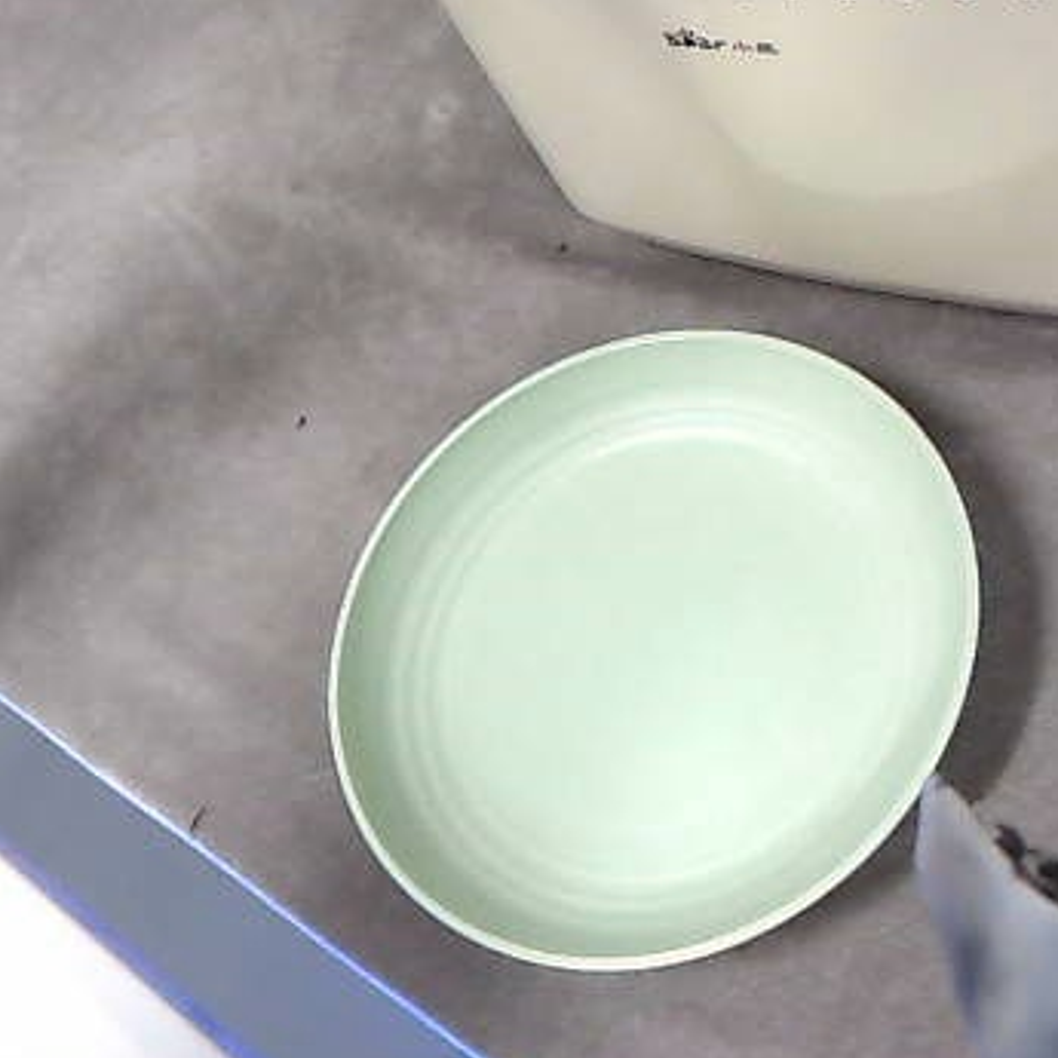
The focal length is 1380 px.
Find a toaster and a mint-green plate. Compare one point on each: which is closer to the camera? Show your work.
Toaster: at (1022, 75), depth ~ 30.6 cm
Mint-green plate: at (660, 624), depth ~ 41.5 cm
Compare the depths: 30.6 < 41.5
Closer: toaster
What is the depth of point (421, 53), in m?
0.592
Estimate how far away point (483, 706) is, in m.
0.433
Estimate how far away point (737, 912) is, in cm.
35.8
